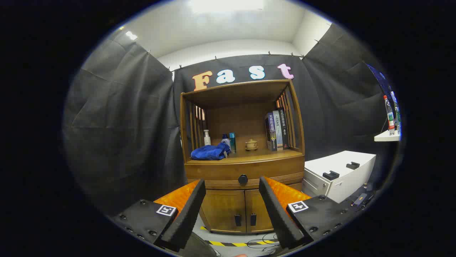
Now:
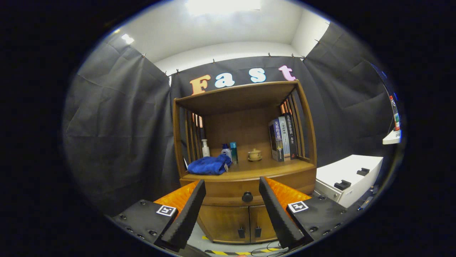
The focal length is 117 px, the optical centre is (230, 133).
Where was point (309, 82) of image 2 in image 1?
[306, 81]
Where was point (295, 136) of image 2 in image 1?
[287, 128]
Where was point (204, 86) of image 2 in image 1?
[206, 82]
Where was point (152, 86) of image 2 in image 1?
[157, 80]
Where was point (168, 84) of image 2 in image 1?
[171, 79]
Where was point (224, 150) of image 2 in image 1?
[224, 140]
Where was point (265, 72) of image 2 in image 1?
[265, 70]
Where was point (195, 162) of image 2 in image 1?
[198, 149]
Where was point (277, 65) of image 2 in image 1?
[276, 63]
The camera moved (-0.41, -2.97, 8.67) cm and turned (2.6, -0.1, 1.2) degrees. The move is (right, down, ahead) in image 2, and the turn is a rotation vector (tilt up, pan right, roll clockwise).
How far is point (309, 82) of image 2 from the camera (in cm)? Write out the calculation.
Match in image 1: (306, 81)
Lens distortion: too large to triangulate
Depth by eye: about 111.7 cm
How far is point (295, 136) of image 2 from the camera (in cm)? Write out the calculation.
Match in image 1: (287, 128)
Lens distortion: too large to triangulate
Depth by eye: about 56.1 cm
